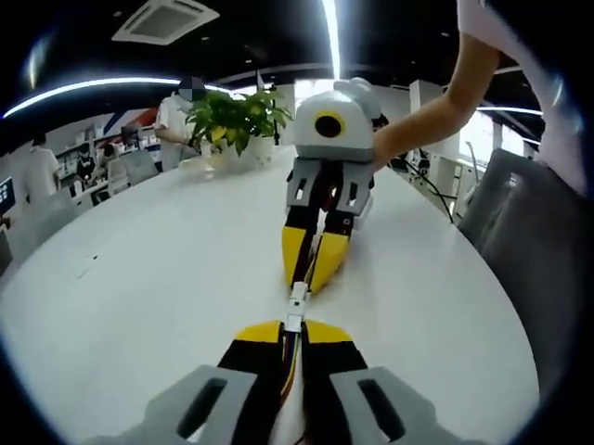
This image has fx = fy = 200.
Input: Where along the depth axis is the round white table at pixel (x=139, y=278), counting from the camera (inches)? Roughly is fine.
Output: Roughly 7 inches.
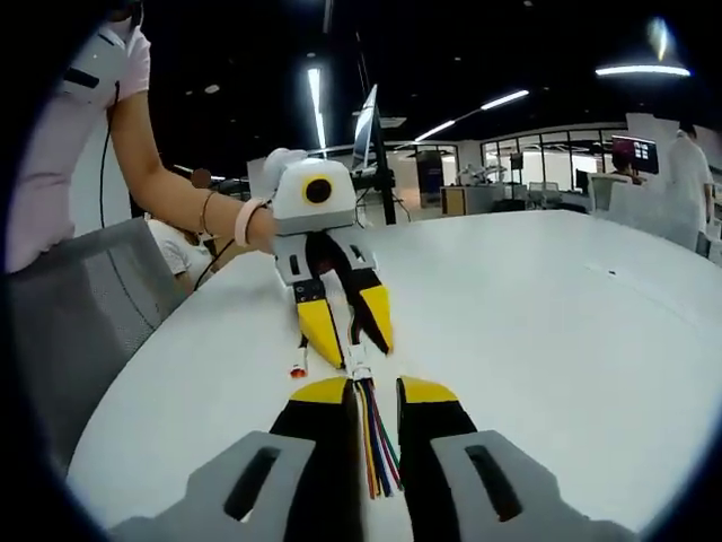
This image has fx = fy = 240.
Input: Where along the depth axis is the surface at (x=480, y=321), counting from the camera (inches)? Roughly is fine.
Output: Roughly 7 inches.
